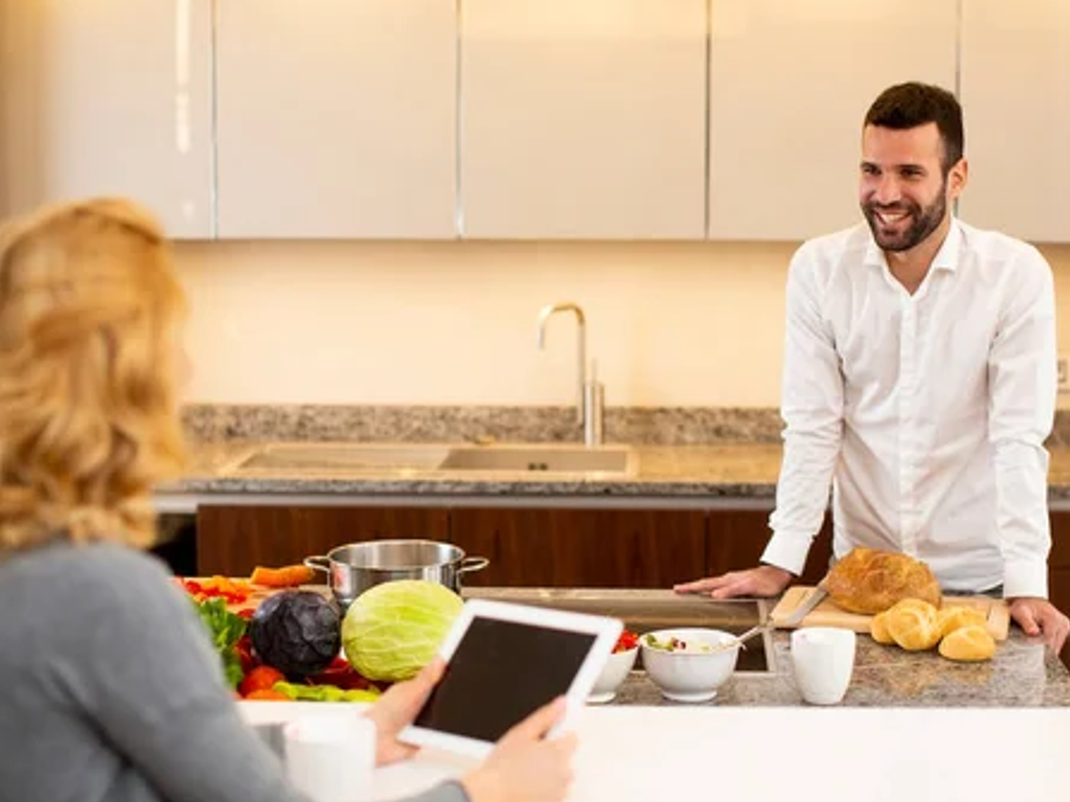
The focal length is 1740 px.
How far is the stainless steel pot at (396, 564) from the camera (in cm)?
242.6
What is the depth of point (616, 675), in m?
2.170
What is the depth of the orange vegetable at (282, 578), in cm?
267.8
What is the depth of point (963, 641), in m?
2.346
